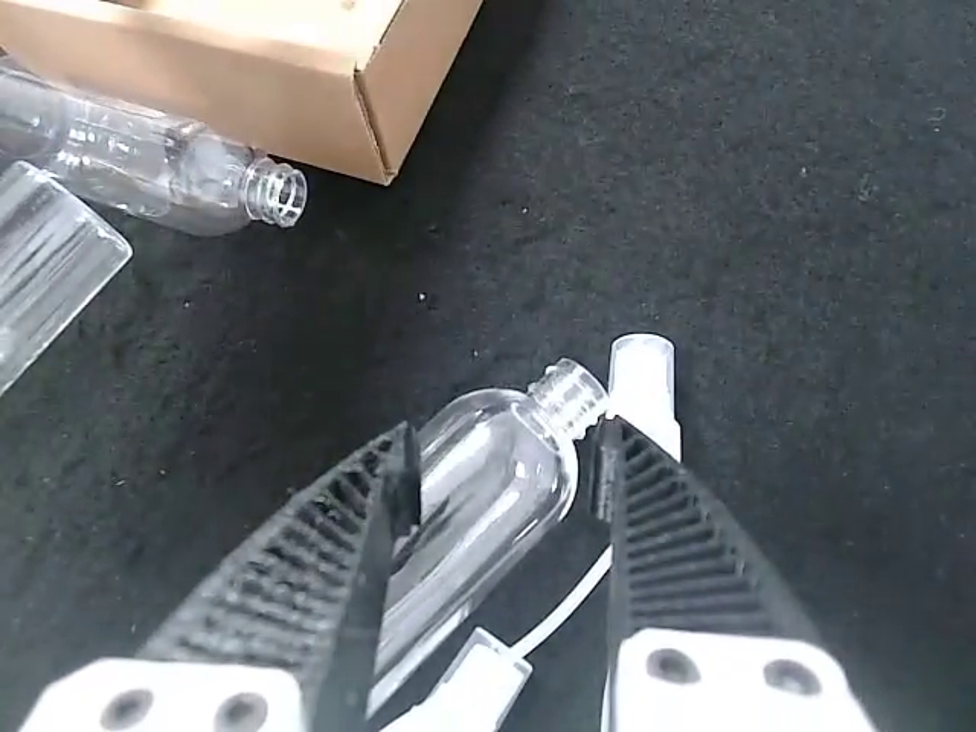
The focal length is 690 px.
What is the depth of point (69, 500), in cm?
19.7
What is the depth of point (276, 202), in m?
0.199
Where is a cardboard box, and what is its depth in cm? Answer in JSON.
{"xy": [321, 83], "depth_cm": 18.3}
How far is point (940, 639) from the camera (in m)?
0.165
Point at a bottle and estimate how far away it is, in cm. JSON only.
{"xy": [157, 166], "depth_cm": 19.2}
